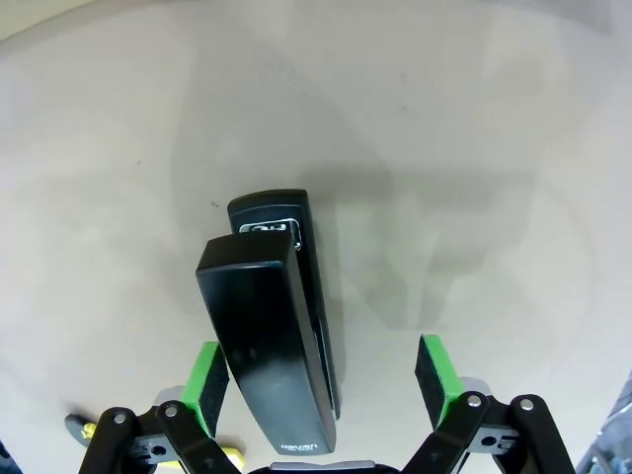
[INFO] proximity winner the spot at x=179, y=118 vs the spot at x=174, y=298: spot at x=179, y=118
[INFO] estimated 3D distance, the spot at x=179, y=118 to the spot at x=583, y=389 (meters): 0.270
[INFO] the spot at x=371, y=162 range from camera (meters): 0.137
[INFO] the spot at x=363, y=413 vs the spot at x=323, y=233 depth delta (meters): 0.030
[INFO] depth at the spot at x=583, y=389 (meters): 0.167
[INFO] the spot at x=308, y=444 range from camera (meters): 0.139
